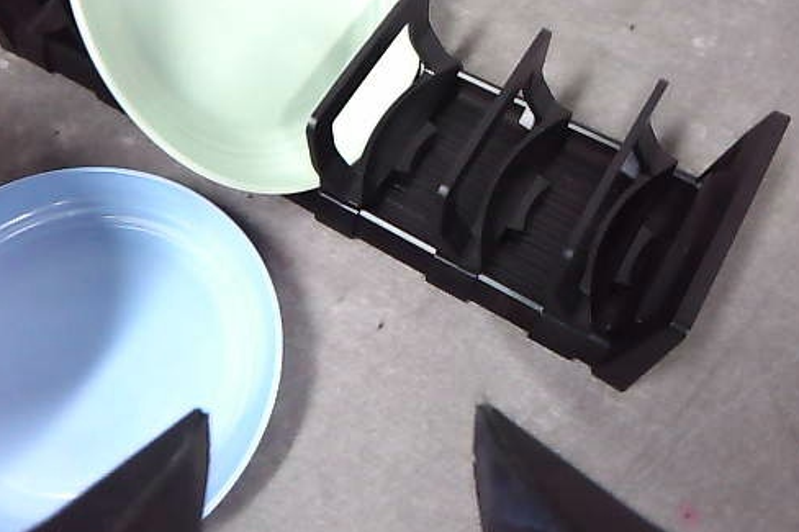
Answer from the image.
Operator: How far does the hand have to reach forward to get level with the blue plate at (48, 357) (centimeters)? Leave out the unit.
Robot: 21.3
Operator: How far left/right must the TCP travel to sit in line with the blue plate at (48, 357) (centimeters)? Leave out the unit. Use signs: + is right.
Robot: -14.0
Operator: Compute the left/right, up/down and forward/back components of the move to the green plate at (226, 10), in the hand frame. (Unit: centimeters) Leave out the unit. Count right and down and forward as positive.
Robot: -5.4, -5.3, +27.4
Operator: The rack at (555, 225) is on the left or the right of the end effector?
Robot: right
